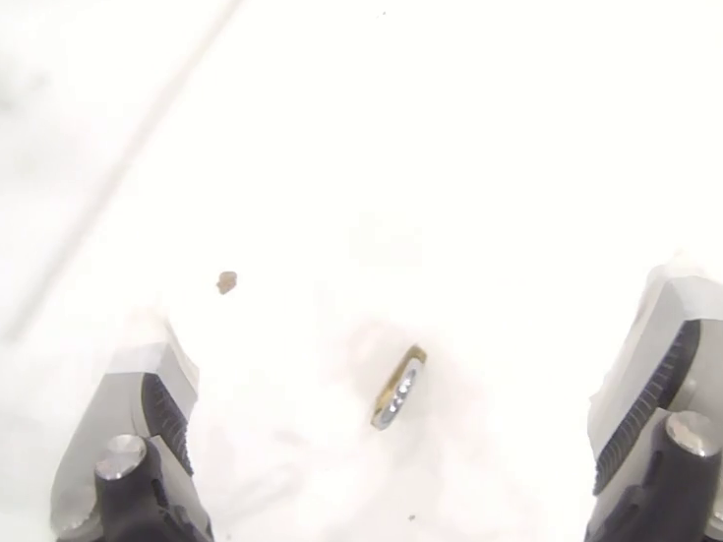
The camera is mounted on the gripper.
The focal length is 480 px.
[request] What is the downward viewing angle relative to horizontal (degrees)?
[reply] 82 degrees
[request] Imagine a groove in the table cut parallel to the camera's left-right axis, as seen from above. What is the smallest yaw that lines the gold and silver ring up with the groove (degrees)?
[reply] 58 degrees
